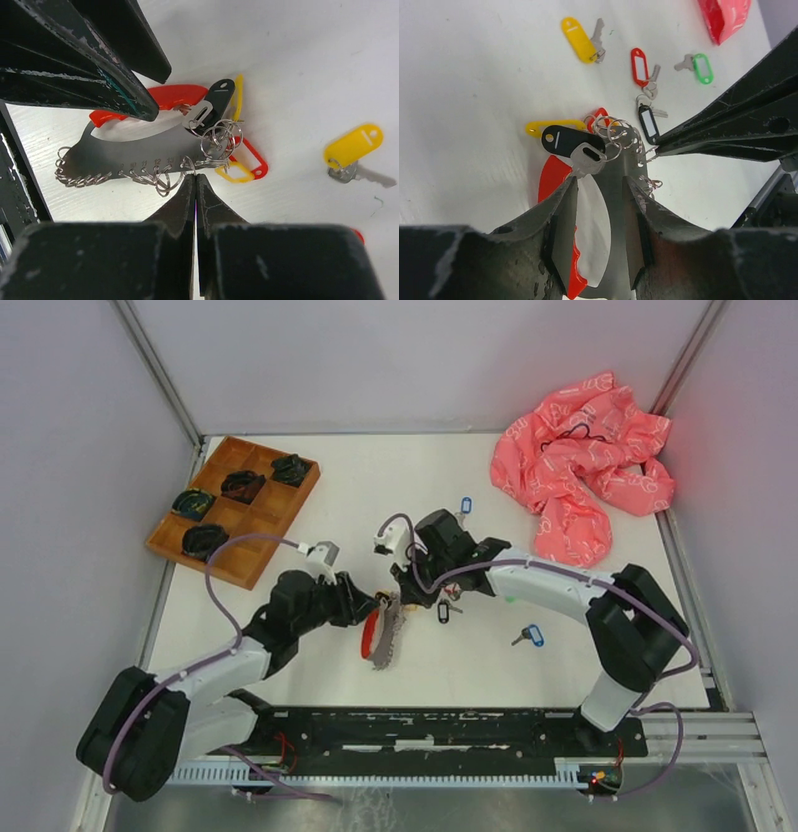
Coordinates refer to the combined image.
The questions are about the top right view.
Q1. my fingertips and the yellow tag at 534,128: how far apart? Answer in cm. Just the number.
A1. 8.3

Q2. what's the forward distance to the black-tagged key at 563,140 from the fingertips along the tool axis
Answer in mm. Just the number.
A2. 38

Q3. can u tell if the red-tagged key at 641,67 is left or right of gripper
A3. right

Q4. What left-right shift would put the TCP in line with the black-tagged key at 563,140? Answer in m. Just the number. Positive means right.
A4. -0.026

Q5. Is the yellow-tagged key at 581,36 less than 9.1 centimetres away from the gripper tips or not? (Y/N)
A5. N.

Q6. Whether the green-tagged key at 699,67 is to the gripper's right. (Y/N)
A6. Y.

